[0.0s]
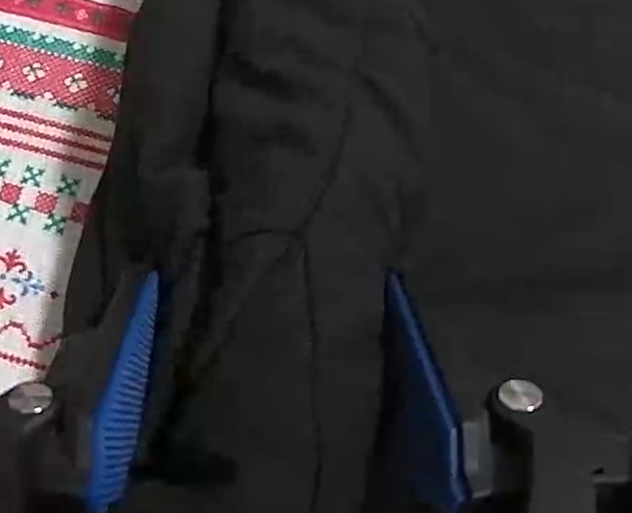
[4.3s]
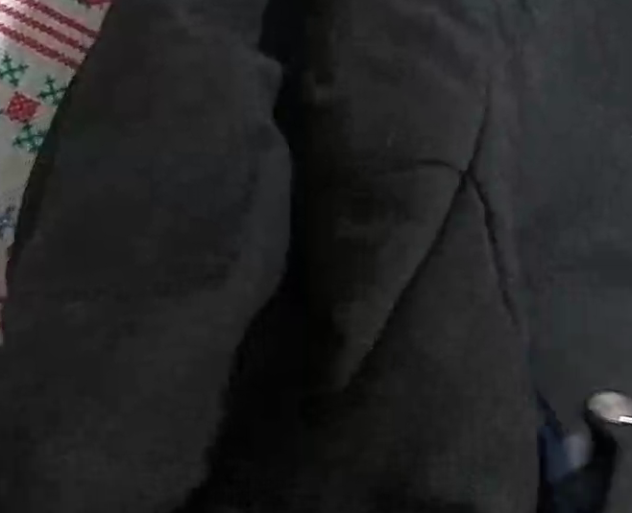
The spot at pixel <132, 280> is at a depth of 83 mm.
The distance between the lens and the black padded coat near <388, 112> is 104 mm.
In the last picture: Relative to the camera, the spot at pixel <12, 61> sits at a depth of 110 mm.
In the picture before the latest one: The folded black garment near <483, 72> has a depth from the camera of 161 mm.
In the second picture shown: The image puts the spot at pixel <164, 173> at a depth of 91 mm.
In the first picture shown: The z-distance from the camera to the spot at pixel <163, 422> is 112 mm.
